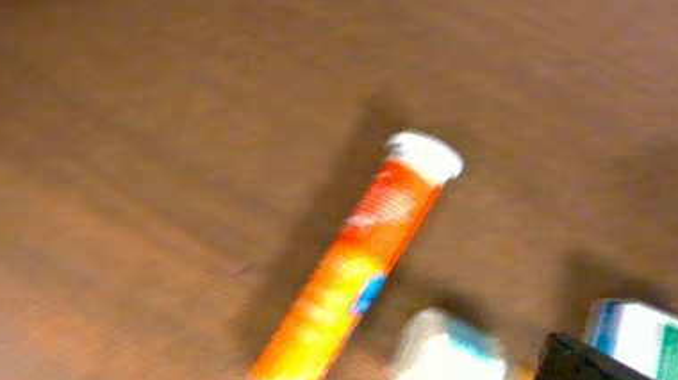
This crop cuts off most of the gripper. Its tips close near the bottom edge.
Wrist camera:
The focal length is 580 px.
Left or right: where is the orange tube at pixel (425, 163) relative to the jaws?
Answer: Right
